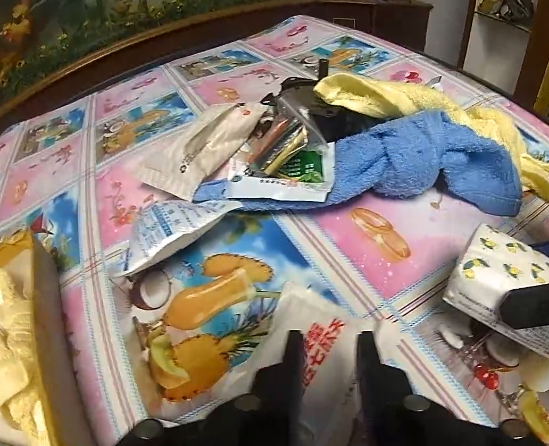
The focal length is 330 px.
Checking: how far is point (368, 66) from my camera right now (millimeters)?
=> 422 millimetres
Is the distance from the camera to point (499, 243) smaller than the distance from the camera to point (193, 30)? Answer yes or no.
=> yes
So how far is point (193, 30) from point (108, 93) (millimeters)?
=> 794 millimetres
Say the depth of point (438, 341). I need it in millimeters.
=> 154 millimetres
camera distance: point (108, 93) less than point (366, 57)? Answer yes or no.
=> no
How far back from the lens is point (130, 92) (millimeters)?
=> 487 millimetres
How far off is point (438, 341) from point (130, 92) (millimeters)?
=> 554 millimetres
